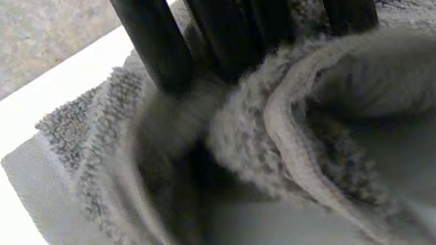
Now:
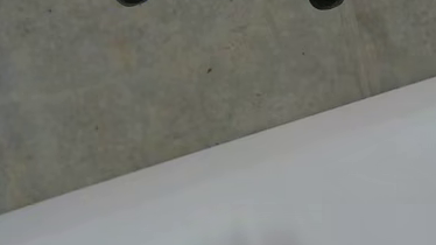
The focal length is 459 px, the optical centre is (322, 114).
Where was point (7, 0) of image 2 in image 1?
out of view
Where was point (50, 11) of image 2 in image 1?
out of view
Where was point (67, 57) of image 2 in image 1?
out of view
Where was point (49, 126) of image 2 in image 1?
out of view
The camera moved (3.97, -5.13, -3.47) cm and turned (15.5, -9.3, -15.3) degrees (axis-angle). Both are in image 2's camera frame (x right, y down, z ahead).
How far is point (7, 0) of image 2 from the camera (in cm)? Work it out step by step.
Match in image 1: out of view, so can't triangulate
Estimated depth ≈ 52.9 cm
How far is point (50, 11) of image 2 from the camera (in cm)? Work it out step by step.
Match in image 1: out of view, so can't triangulate
Estimated depth ≈ 54.4 cm
